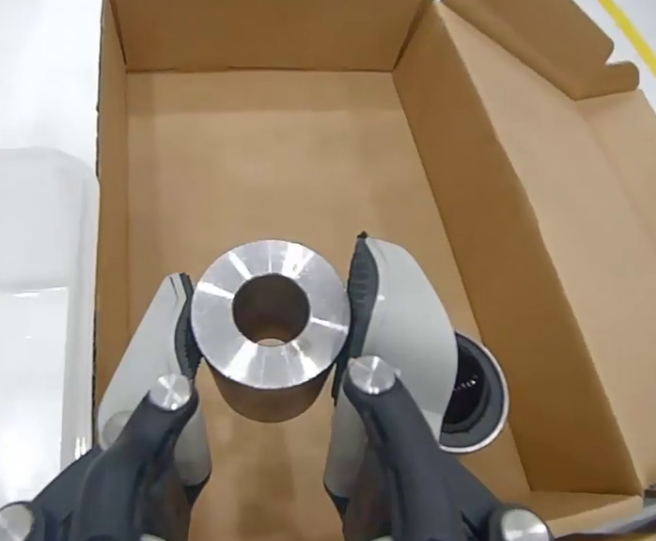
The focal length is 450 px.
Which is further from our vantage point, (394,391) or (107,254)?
(107,254)

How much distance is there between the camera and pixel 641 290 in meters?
0.292

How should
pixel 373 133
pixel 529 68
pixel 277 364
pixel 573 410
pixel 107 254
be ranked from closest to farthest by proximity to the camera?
pixel 277 364 → pixel 107 254 → pixel 573 410 → pixel 373 133 → pixel 529 68

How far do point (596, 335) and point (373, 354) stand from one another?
166mm

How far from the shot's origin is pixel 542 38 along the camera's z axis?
0.359 meters

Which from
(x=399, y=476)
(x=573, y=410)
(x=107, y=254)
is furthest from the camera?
(x=573, y=410)

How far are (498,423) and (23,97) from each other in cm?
34.4

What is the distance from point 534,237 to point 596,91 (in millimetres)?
275

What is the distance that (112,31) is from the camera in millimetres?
260

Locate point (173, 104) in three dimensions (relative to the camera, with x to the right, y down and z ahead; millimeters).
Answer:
(-108, -114, 301)

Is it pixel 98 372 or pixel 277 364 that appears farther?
pixel 98 372

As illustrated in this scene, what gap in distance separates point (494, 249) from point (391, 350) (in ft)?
0.605

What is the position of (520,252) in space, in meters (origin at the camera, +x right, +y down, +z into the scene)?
(0.101, -0.009, 0.246)

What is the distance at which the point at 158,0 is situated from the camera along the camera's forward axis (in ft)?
0.877

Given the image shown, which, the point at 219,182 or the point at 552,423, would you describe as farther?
the point at 219,182

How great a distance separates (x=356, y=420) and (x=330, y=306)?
0.029 m

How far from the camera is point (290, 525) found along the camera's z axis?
0.209m

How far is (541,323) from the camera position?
0.767 ft

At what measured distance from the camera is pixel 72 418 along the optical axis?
12.6 centimetres

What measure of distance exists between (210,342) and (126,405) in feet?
0.074

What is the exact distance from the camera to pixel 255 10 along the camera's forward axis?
28.9 cm

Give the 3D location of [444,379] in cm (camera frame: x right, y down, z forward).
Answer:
(2.5, 2.4, 10.0)

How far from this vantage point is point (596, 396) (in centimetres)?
20.6
